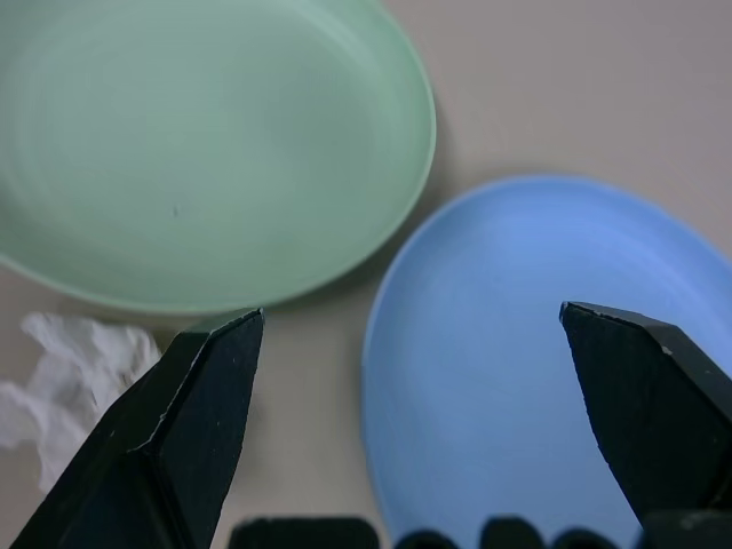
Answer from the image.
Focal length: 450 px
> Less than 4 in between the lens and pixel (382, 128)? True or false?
false
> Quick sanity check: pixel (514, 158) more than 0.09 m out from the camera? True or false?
true
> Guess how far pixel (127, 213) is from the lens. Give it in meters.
0.170 m, roughly.
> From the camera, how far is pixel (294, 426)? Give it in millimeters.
Somewhere near 151 mm.
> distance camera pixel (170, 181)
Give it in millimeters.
Pixel (170, 181) sits about 179 mm away.
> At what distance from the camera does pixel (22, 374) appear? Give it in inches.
5.5 in from the camera.
